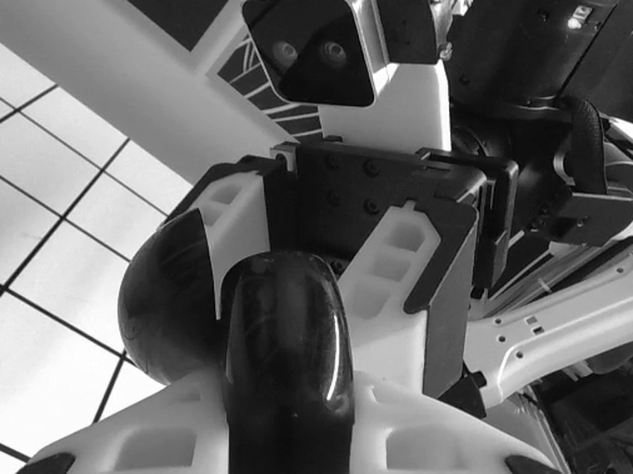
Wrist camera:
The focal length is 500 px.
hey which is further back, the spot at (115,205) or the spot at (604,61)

spot at (115,205)

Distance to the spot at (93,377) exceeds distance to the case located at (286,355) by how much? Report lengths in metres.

0.277

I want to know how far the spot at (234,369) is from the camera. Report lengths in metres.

0.072

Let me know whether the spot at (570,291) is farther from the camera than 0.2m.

Yes

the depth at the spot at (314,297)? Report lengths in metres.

0.076

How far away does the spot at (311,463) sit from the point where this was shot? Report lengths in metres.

0.070

